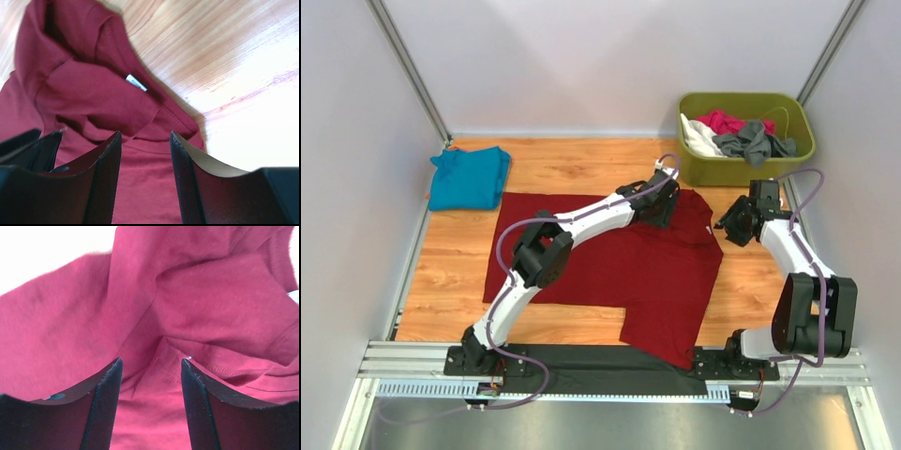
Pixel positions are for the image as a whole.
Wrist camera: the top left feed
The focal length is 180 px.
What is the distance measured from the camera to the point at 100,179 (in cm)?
8.4

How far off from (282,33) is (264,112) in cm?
7.1

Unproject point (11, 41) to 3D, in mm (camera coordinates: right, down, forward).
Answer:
(-200, -102, 262)

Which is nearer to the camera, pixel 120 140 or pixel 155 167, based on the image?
pixel 120 140

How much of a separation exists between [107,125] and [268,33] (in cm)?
19.7

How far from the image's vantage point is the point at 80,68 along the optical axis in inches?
8.20

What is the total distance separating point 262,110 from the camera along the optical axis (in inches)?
6.83

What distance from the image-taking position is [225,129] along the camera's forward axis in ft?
0.638

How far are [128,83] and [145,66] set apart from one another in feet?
0.089

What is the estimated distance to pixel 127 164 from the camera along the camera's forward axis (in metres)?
0.265

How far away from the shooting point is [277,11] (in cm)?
14.1

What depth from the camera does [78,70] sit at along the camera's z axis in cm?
21.1

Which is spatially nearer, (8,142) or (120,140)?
(120,140)

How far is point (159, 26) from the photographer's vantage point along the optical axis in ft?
0.587

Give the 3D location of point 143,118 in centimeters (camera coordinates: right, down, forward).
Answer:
(-0.5, 0.9, 21.9)

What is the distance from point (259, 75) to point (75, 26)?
199 mm
